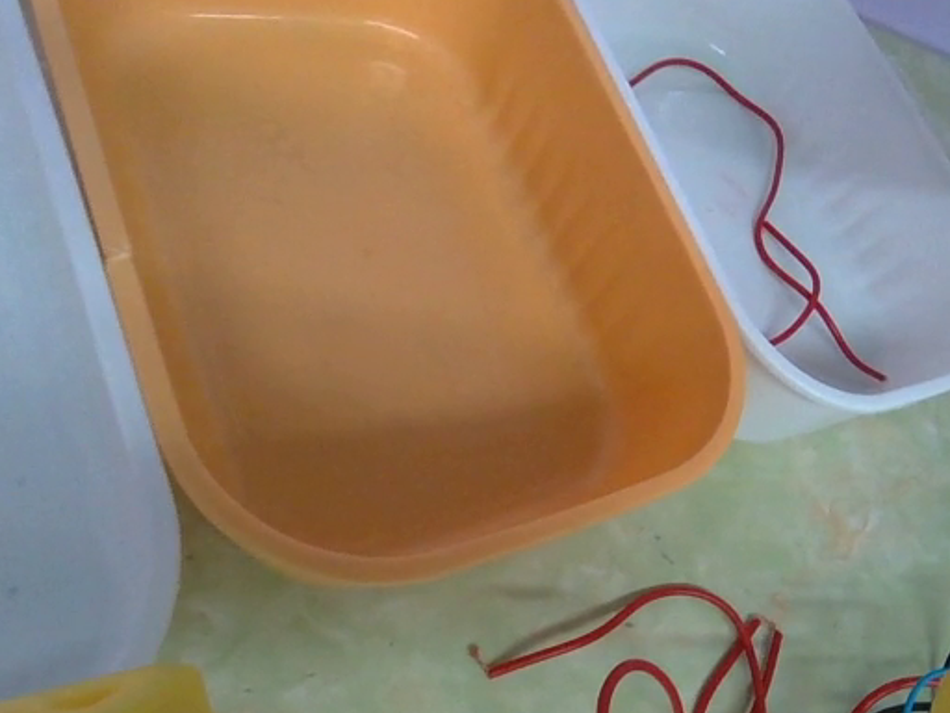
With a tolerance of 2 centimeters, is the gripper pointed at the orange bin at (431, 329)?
No
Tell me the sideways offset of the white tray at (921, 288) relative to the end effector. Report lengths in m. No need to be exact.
Estimate: 0.16 meters right.
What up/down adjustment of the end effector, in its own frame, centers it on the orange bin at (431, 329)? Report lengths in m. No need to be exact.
It's 0.02 meters down in the gripper's frame.
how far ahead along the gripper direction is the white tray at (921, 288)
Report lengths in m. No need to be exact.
Estimated 0.26 meters.
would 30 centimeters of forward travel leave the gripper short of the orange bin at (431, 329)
No
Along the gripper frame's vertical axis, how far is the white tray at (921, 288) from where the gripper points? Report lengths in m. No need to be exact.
Move the gripper 0.03 meters down.
